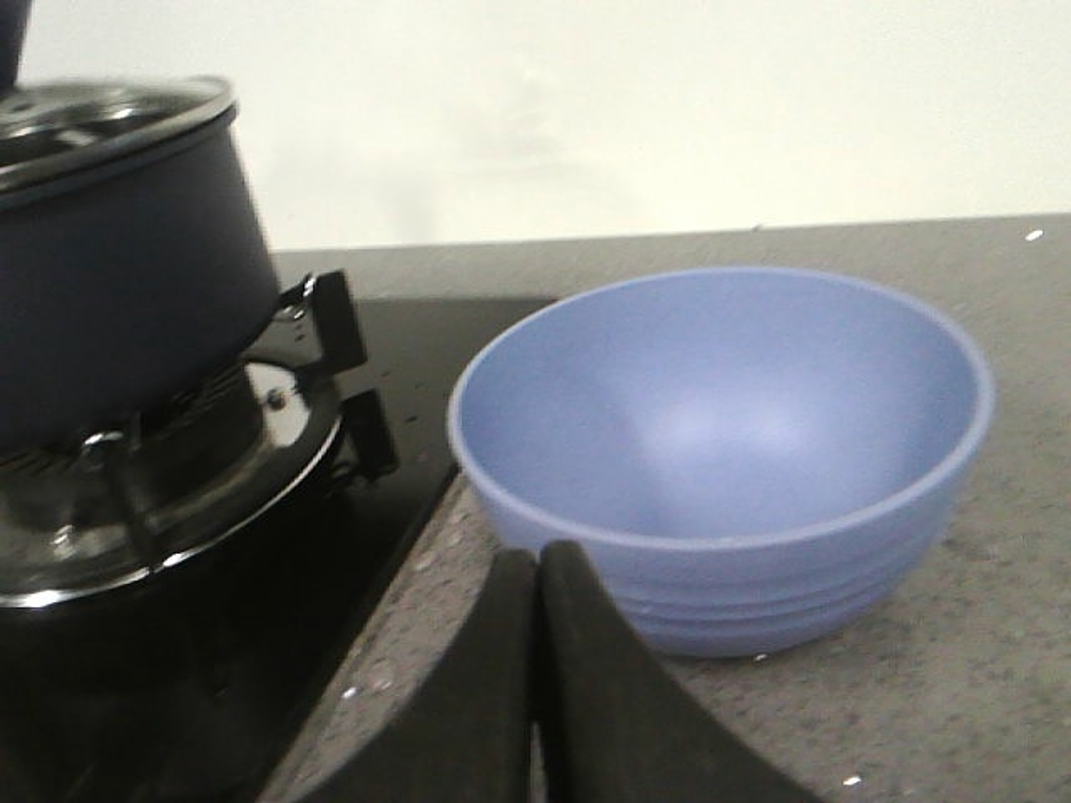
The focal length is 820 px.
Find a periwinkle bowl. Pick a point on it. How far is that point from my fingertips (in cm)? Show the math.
Where the fingertips would meet: pixel (546, 606), depth ≈ 11.7 cm
Periwinkle bowl: pixel (753, 439), depth ≈ 29.8 cm
Forward = object depth - fingertip depth = 29.8 - 11.7 = 18.1 cm
Right of the fingertips ≈ 7.6 cm
Down from the fingertips ≈ -1.2 cm
Distance = √(forward² + right² + down²) = √(18.1² + 7.6² + (-1.2)²) = 19.7 cm
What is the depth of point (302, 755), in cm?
23.2
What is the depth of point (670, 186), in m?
0.54
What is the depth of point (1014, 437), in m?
0.30
